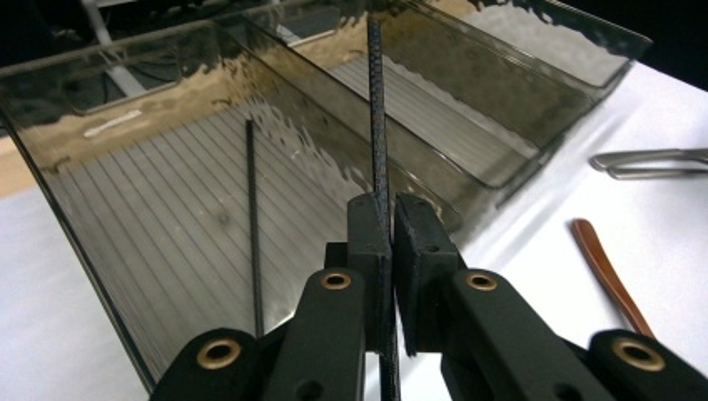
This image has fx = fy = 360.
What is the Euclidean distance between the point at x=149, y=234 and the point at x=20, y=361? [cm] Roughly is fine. 9 cm
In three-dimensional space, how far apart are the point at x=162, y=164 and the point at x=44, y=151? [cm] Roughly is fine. 8 cm
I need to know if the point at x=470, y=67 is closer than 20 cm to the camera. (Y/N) N
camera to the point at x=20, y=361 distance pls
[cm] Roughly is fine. 19 cm
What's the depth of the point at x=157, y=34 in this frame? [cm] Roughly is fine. 27 cm
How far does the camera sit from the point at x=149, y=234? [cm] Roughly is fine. 25 cm
